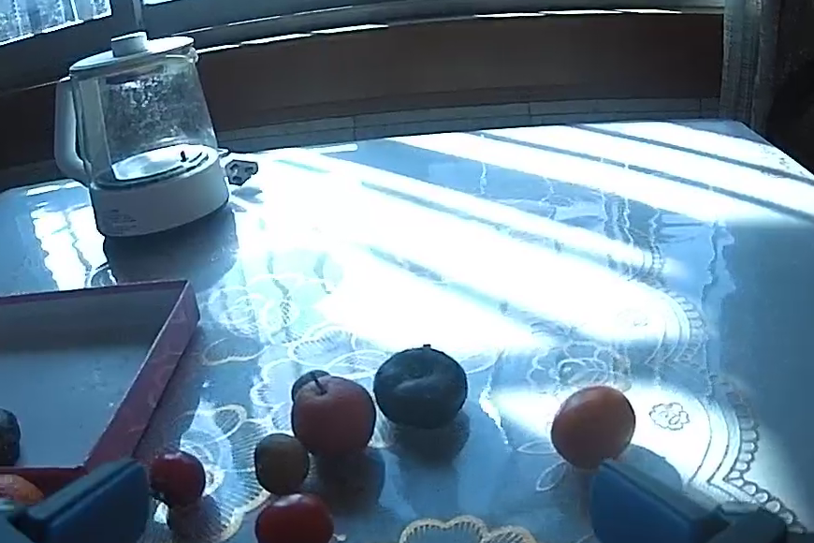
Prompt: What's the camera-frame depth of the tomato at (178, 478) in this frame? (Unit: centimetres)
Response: 29.5 centimetres

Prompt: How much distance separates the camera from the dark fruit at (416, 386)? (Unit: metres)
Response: 0.329 metres

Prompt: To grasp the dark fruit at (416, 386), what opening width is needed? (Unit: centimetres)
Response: 4.5 centimetres

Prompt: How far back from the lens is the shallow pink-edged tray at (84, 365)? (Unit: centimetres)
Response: 42.6 centimetres

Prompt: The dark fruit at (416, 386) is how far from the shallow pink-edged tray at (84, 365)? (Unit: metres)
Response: 0.231 metres

